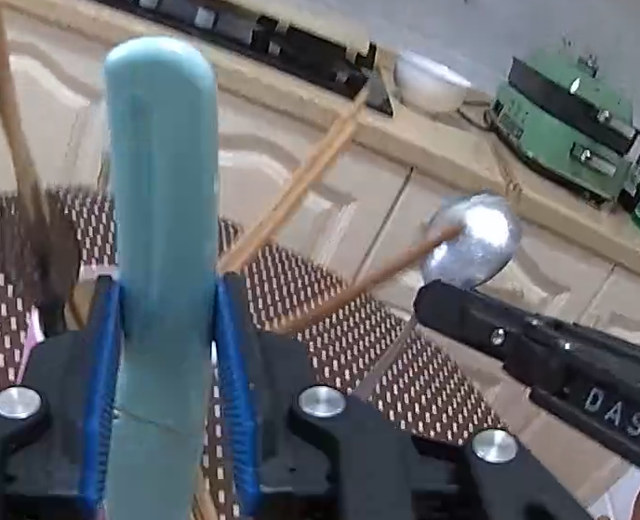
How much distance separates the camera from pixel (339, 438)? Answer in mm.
Around 79 mm.
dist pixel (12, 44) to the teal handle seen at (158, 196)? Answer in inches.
Just about 33.6 in.
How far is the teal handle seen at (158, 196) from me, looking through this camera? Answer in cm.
Estimated at 10.2 cm.
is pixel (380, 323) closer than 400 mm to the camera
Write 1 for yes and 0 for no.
0
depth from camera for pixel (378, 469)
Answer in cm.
Somewhere near 7.4 cm.
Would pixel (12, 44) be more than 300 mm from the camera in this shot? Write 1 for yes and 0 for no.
1
